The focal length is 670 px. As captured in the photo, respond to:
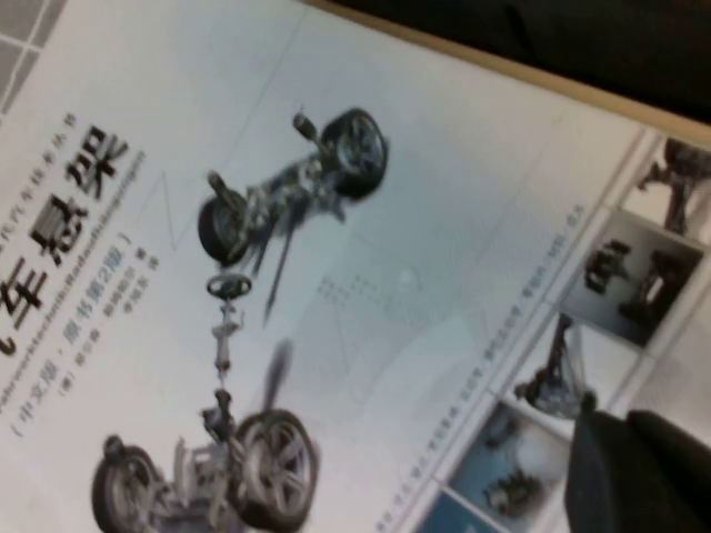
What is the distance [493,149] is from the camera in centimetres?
19.4

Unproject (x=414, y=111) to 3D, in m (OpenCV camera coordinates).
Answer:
(0.019, -0.052, 0.208)

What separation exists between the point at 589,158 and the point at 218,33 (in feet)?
0.481

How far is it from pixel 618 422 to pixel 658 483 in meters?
0.021

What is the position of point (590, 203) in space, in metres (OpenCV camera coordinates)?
(0.063, -0.021, 0.181)

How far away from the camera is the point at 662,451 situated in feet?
0.323

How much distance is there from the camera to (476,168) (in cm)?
19.6

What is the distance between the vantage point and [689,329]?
164 millimetres

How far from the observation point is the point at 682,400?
16.2 centimetres

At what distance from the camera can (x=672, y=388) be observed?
16.4 cm

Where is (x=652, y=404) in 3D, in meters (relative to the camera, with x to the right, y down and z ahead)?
(0.073, 0.030, 0.166)

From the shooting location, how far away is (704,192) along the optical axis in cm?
16.7

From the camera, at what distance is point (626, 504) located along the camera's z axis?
0.085 metres

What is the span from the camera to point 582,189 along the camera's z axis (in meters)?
0.182
